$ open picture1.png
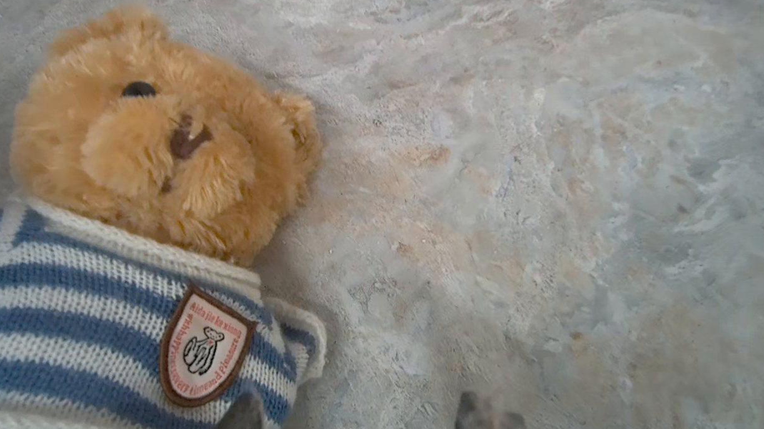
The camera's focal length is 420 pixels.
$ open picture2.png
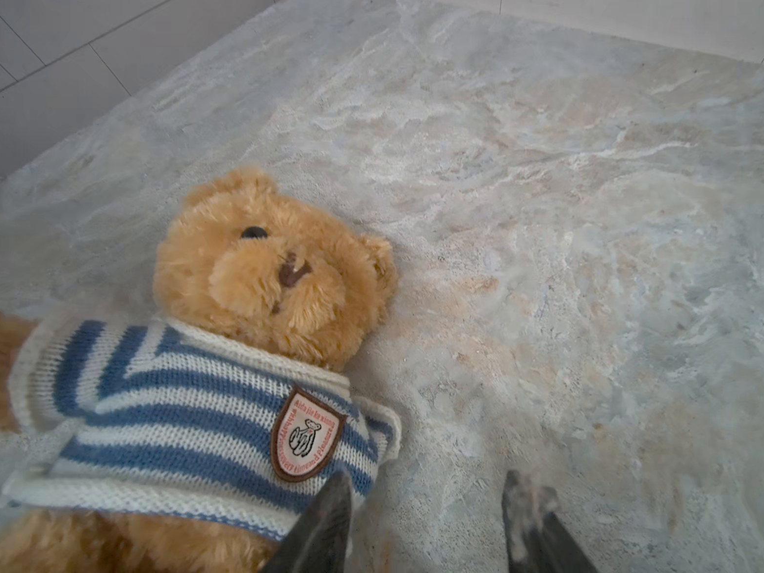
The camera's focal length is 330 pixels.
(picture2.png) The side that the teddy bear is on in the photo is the left.
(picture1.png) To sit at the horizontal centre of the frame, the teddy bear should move right.
